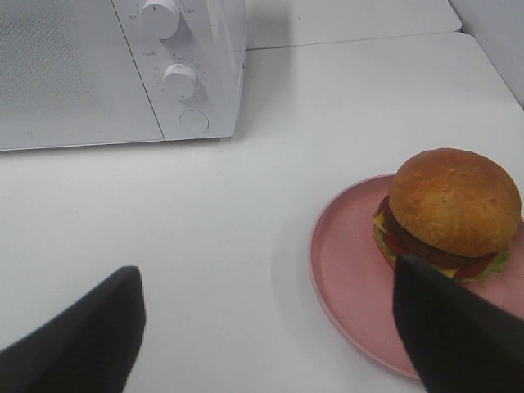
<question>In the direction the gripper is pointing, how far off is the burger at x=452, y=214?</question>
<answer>About 194 mm.</answer>
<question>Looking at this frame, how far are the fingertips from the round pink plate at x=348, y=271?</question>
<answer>Estimated at 288 mm.</answer>
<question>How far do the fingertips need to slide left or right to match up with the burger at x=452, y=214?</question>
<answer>Should be 156 mm right.</answer>
